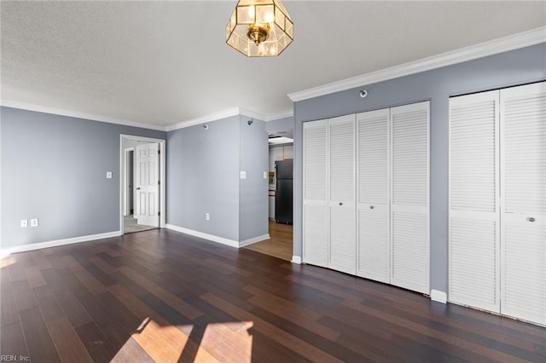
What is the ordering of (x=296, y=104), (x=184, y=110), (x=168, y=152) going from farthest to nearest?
(x=168, y=152), (x=184, y=110), (x=296, y=104)

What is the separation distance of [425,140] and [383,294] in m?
1.71

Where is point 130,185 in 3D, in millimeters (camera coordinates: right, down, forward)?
(-4768, 129, 8227)

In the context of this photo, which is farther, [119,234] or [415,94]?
[119,234]

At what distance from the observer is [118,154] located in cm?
517

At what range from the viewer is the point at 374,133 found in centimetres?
295

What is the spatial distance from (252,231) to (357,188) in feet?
7.72

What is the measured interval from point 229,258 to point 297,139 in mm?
2102

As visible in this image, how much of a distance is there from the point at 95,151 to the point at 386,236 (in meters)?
5.41

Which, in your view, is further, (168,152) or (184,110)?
(168,152)

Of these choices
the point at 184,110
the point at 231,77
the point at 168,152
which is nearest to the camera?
the point at 231,77

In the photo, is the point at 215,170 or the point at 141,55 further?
the point at 215,170

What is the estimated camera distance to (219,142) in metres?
4.75

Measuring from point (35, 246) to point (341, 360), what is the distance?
5.19m

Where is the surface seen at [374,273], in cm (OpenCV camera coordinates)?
(122, 111, 295)

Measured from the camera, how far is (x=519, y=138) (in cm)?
218

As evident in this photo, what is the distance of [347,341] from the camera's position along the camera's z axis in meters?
1.89

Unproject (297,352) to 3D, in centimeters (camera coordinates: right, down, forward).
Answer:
(18, 123, 177)

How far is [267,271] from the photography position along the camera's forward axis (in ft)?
10.8

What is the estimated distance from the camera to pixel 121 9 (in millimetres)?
1788

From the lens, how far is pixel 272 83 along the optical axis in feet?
10.5

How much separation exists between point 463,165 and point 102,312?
372 cm

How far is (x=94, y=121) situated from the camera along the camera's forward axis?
191 inches
